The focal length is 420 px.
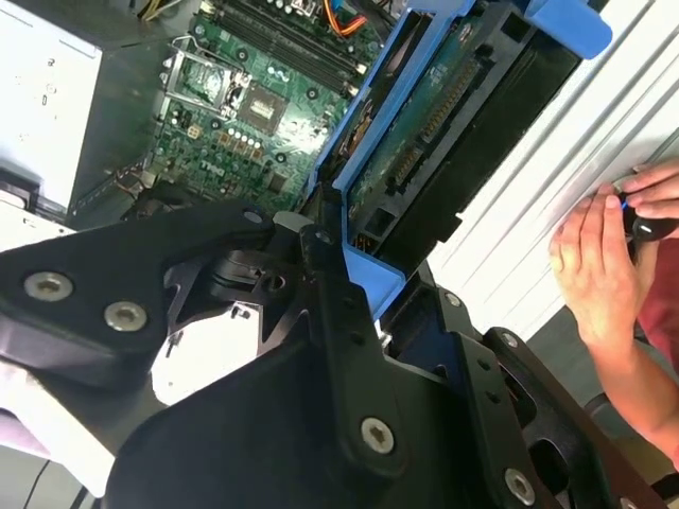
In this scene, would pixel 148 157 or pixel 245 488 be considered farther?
pixel 148 157

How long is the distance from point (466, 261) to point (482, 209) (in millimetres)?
73

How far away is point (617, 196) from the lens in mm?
448

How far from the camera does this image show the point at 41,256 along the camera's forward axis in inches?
2.79

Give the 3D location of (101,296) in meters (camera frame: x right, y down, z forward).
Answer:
(-0.040, 0.008, 0.070)

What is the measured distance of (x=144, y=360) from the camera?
0.07 metres

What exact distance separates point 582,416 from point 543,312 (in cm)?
51.5

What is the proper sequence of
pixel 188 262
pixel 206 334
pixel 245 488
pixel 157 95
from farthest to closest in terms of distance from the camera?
pixel 206 334
pixel 157 95
pixel 188 262
pixel 245 488

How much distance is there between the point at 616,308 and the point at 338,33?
429mm

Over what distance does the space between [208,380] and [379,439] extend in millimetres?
644

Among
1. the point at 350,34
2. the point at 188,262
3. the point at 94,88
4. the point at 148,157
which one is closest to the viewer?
the point at 188,262

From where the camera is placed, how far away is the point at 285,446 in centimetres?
6.6

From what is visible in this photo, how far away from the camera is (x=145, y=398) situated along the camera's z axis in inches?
2.76

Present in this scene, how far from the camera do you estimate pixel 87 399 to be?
2.57 inches

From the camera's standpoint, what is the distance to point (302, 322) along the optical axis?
9.4cm

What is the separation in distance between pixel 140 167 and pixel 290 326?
1.368ft

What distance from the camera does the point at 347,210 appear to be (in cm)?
14.5

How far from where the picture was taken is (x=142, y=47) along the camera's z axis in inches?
12.90

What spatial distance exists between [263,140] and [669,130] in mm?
429

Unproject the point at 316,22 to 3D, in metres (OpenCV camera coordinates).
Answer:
(-0.019, -0.206, 0.376)

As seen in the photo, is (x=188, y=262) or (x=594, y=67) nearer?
(x=188, y=262)

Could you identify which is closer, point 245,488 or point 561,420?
point 245,488

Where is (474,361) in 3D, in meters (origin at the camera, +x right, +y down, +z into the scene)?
(0.031, 0.025, 0.096)
